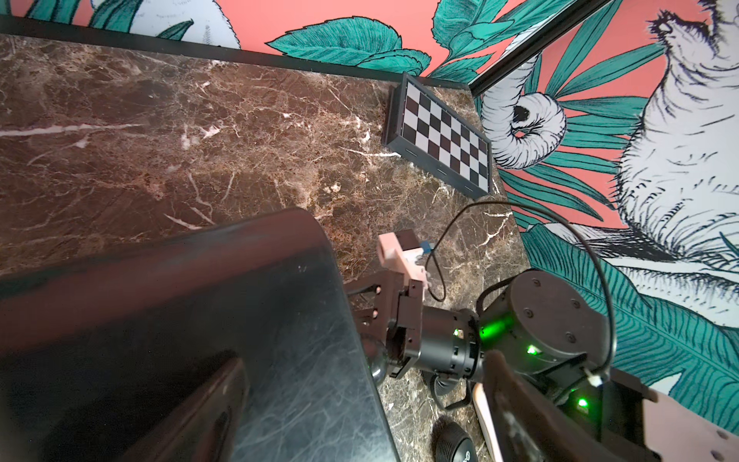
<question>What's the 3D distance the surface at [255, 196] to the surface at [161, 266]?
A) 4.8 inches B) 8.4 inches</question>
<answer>B)</answer>
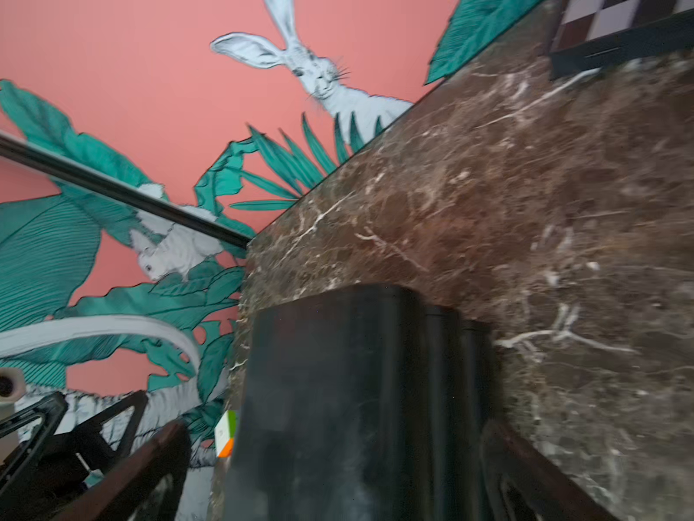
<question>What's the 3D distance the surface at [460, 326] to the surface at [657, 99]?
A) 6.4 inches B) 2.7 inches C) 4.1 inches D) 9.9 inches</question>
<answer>D)</answer>
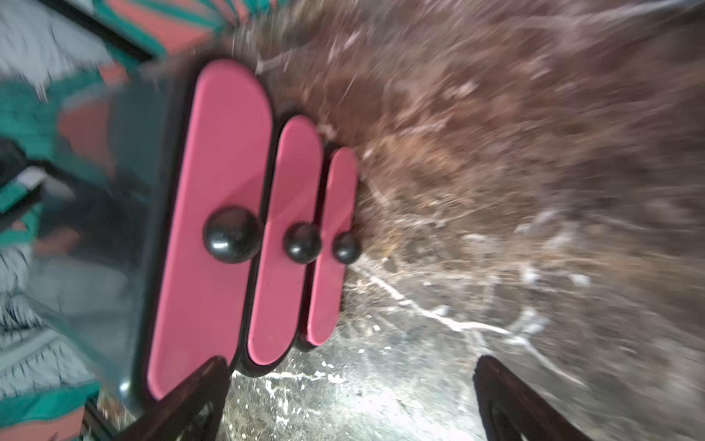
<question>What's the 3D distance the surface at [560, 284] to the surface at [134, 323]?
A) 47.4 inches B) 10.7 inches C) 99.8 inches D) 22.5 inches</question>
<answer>B)</answer>
